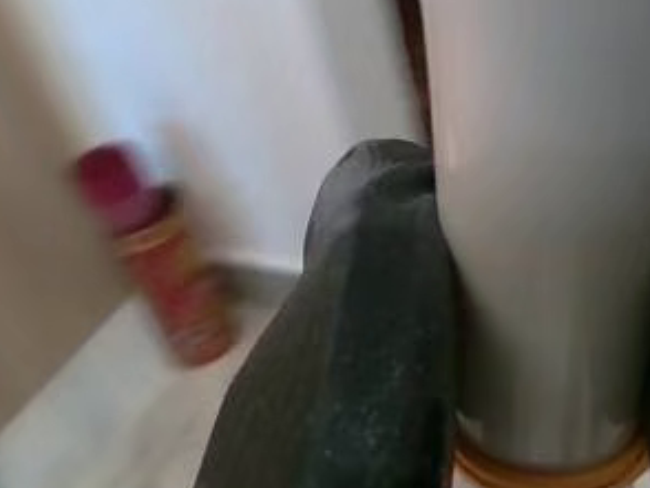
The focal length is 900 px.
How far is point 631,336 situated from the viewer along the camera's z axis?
0.078m

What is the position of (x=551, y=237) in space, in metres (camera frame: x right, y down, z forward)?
(0.018, 0.000, 0.069)

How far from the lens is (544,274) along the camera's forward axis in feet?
0.236

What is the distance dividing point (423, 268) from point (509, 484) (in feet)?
0.109

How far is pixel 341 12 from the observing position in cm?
100.5

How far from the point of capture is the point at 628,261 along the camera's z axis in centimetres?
7.2

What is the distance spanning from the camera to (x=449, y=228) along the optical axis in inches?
2.94

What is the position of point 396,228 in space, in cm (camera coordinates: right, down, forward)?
(0.6, -0.1, 7.3)

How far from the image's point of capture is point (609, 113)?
62 millimetres

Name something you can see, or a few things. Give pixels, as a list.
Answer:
- broom handle (567, 43)

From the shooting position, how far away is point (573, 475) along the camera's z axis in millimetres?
91

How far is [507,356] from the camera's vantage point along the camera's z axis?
79mm

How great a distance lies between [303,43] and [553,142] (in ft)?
3.192
